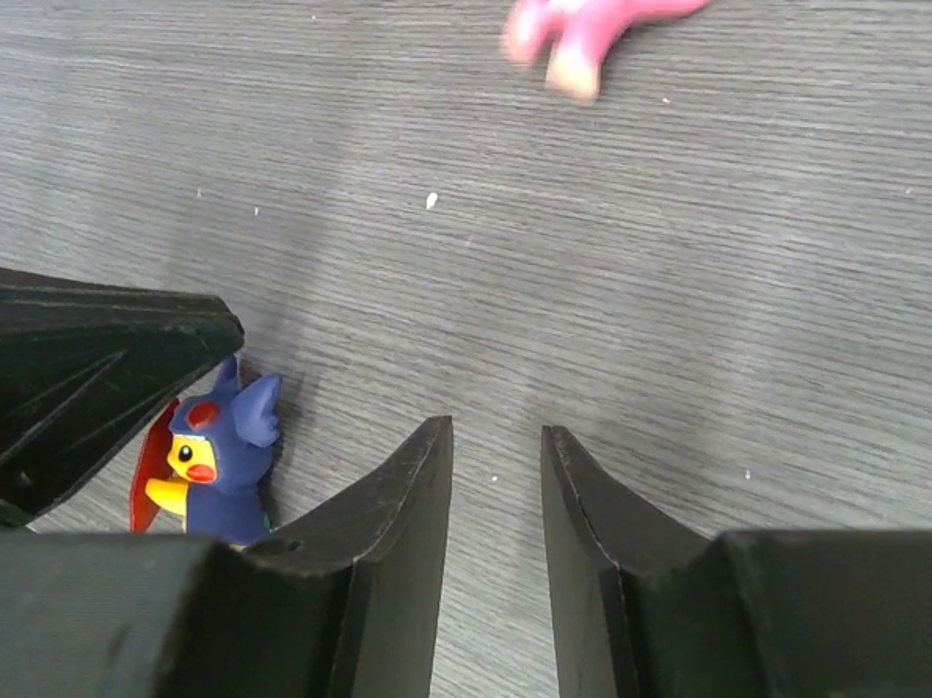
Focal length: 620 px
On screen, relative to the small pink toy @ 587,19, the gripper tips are lower.
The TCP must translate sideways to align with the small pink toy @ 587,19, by 2.5 centimeters to the right.
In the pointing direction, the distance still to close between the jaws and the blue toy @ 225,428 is 3.3 centimeters.
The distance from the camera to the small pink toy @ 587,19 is 16.6 centimeters.
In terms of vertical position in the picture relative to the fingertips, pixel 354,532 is further down.
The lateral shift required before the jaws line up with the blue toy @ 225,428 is 9.1 centimeters to the left.
